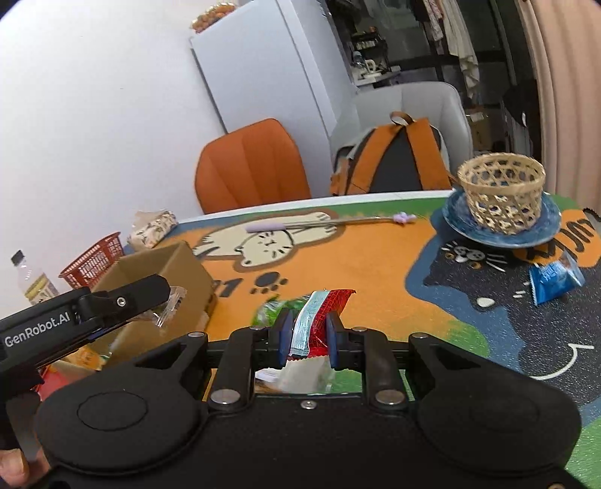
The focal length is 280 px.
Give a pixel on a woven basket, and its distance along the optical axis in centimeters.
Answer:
(502, 196), 24.7 centimeters

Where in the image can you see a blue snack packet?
(556, 277)

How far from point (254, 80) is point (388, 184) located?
78.5 centimetres

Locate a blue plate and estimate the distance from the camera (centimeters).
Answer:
(545, 225), 23.7 centimeters

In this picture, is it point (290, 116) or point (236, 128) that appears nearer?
point (290, 116)

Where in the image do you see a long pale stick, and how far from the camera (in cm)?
[323,224], 46.2 cm

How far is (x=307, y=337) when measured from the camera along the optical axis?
11.9 cm

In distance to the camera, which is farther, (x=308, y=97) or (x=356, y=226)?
(x=308, y=97)

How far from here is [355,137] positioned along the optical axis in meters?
0.836

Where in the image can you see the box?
(164, 268)

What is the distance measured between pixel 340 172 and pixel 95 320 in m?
0.783

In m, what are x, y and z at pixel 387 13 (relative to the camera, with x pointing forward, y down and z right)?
(2.235, -2.635, 0.896)

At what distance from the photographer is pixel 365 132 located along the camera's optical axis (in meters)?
0.812

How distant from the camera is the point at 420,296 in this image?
0.273 metres

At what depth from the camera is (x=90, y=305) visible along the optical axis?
0.095 metres

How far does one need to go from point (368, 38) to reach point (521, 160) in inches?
116.41

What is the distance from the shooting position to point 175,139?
1034 mm

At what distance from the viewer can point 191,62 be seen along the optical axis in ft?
3.404

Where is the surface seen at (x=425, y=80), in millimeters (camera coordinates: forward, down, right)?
(2467, -1827, 1276)

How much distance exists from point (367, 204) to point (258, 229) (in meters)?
0.206

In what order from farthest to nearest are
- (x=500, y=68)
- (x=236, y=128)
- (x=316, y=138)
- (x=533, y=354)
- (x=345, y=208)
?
(x=500, y=68) > (x=236, y=128) > (x=316, y=138) > (x=345, y=208) > (x=533, y=354)

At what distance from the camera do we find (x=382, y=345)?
0.085 meters

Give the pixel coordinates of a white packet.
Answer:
[297, 375]
